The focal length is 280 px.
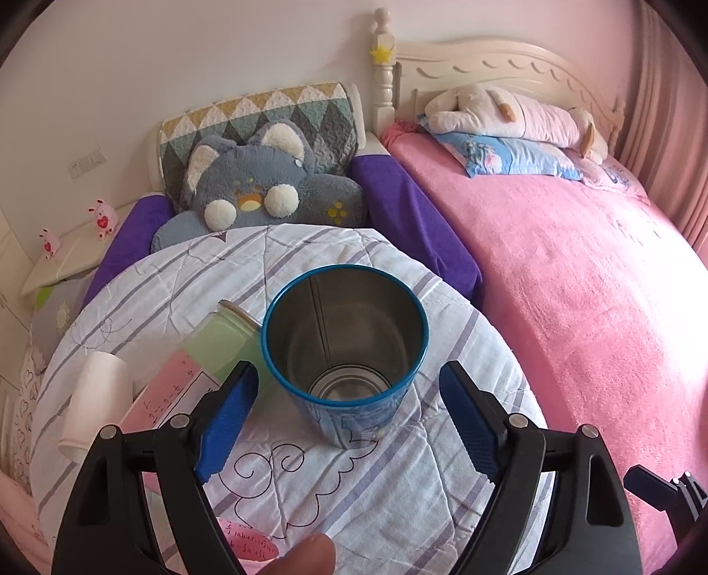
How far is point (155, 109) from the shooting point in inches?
27.29

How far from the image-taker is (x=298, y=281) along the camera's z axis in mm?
124

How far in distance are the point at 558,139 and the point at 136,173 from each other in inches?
72.74

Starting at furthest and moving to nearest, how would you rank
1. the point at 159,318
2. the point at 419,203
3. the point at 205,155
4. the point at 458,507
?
the point at 205,155
the point at 419,203
the point at 159,318
the point at 458,507

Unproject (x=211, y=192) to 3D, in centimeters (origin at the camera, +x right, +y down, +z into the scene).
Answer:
(-40.6, -27.4, 68.5)

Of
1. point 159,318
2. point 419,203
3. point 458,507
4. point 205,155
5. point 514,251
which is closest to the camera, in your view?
point 458,507

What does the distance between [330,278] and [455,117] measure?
0.92 metres

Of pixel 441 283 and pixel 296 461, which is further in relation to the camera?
pixel 441 283

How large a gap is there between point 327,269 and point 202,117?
3.088 feet

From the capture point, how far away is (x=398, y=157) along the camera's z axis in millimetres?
840

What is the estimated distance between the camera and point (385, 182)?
2.245 ft

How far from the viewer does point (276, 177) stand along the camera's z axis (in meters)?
0.71

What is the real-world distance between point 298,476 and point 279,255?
21.8 cm

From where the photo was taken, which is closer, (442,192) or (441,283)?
(441,283)

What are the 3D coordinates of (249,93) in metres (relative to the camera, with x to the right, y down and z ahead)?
(-0.375, -0.714, 0.778)

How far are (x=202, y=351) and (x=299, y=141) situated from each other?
74.8 centimetres

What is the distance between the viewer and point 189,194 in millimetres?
693

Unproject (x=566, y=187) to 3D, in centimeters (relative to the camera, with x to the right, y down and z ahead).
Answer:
(78.7, -36.9, 74.9)

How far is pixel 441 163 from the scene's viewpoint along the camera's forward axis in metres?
0.78

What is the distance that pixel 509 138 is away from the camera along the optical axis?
80.4 centimetres

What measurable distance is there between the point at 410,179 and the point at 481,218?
0.726ft

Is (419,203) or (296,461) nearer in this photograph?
(296,461)

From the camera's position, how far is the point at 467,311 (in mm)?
245
